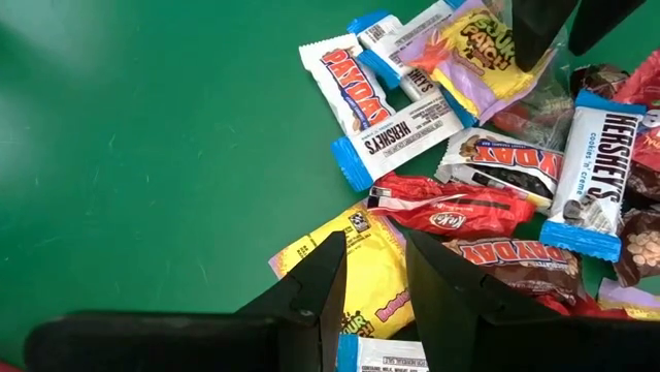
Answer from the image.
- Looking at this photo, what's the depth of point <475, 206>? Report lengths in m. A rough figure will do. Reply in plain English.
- Estimated at 0.18 m.
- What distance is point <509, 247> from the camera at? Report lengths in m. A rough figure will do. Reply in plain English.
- 0.17 m or so.
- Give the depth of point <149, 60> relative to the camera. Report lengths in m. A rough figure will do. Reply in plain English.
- That's 0.26 m.
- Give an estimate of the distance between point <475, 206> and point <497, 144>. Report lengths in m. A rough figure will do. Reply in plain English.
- My estimate is 0.04 m.
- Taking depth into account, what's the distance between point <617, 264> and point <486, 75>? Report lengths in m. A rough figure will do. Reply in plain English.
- Close to 0.13 m.
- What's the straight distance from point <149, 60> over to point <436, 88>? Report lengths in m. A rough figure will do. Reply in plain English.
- 0.22 m
